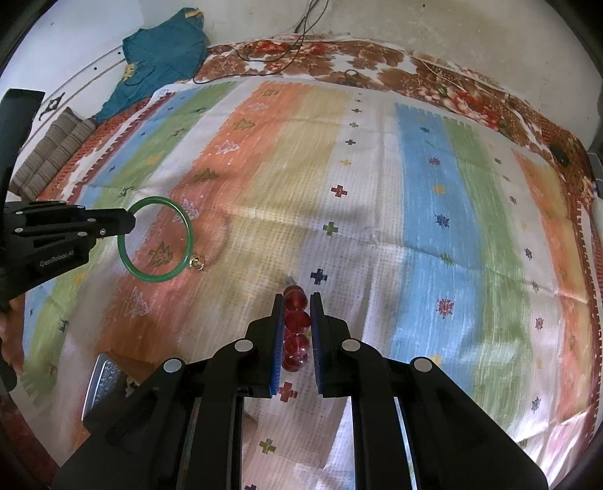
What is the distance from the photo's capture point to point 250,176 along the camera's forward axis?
30.4 cm

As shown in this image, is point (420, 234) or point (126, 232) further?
point (420, 234)

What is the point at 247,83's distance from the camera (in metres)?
0.470

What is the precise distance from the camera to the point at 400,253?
237 millimetres

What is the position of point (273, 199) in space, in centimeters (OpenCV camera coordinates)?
(-3.3, -5.8, 27.9)

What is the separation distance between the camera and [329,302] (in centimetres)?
21.5

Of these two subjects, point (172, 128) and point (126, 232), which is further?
point (172, 128)

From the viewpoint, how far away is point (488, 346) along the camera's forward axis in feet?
0.584

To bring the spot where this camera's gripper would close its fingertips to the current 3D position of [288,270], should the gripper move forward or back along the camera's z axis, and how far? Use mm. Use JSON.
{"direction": "forward", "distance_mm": 104}

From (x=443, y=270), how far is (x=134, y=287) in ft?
1.185

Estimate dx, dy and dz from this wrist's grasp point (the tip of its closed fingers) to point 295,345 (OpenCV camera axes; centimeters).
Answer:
(-0.4, 1.6, -1.3)

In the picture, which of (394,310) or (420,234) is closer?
(394,310)

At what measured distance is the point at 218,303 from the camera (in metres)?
0.220

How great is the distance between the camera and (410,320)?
202mm

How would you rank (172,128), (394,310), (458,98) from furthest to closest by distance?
(458,98), (172,128), (394,310)

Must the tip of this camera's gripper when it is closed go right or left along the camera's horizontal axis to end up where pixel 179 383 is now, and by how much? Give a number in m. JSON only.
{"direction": "left", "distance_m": 0.039}

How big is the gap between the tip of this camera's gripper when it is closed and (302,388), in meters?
0.099

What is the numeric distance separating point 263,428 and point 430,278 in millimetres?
225

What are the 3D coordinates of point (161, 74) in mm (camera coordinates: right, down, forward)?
(-475, -586, 510)

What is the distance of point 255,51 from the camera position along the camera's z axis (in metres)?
0.589

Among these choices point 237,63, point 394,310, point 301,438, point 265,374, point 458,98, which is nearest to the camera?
point 265,374

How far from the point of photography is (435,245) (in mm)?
242

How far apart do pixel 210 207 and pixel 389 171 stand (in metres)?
0.250

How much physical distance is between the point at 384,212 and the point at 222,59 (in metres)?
0.777

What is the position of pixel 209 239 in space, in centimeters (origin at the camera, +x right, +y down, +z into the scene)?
(-10.8, -0.9, 25.7)

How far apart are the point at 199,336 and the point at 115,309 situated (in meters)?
0.124

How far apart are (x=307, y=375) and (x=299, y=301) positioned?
0.336 feet
